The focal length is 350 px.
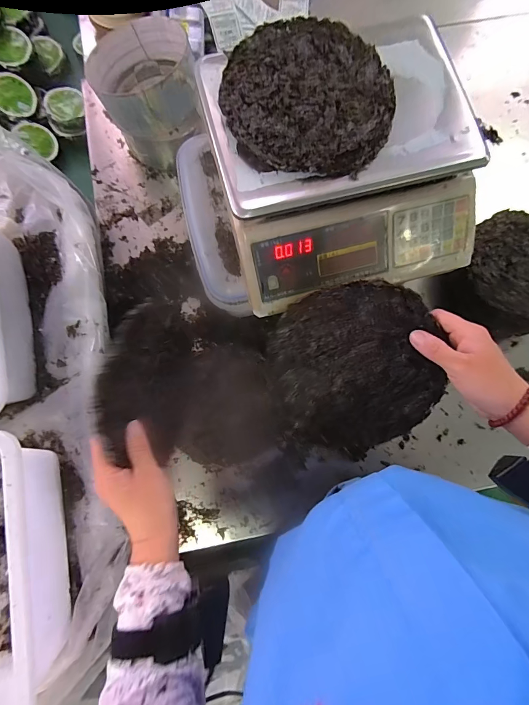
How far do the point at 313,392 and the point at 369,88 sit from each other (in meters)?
0.377

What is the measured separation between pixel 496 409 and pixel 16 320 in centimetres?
56.7

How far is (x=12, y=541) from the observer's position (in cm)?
33.4

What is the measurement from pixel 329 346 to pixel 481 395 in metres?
0.154

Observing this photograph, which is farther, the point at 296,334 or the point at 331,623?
the point at 296,334

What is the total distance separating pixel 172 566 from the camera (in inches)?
12.96

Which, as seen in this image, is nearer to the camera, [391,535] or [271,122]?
[391,535]

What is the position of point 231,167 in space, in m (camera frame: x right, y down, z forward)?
(-0.040, -0.225, 0.422)

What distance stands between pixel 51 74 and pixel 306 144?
192.9cm

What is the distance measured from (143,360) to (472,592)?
0.326m

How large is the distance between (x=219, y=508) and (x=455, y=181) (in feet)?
2.072

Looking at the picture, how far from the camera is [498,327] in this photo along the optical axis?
655mm

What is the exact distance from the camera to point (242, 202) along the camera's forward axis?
0.412 metres

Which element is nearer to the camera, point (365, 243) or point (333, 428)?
point (365, 243)

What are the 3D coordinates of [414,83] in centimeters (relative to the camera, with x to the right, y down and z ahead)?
(19.2, -34.3, 44.6)

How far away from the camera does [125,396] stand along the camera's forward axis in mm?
350

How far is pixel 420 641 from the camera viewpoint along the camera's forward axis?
186mm

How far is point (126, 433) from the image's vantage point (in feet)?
1.156

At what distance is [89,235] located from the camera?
0.560 meters

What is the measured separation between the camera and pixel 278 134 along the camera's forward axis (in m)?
0.406

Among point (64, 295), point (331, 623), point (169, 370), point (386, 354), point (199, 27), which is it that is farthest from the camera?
point (199, 27)

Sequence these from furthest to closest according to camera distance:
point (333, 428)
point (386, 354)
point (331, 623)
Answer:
point (333, 428)
point (386, 354)
point (331, 623)

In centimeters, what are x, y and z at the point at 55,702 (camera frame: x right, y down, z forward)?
(-23.6, 39.6, 39.4)
